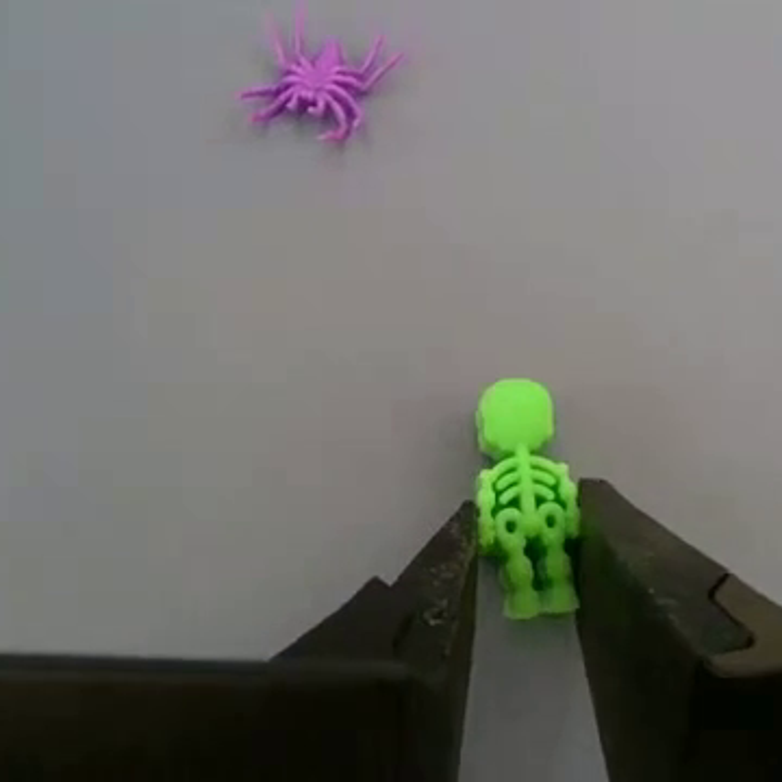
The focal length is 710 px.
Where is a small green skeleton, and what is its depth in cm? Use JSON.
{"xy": [524, 487], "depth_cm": 9.6}
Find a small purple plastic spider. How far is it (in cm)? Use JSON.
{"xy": [322, 85], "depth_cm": 13.2}
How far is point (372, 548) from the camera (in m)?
0.107
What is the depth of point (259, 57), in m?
0.137
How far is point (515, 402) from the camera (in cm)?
10.1
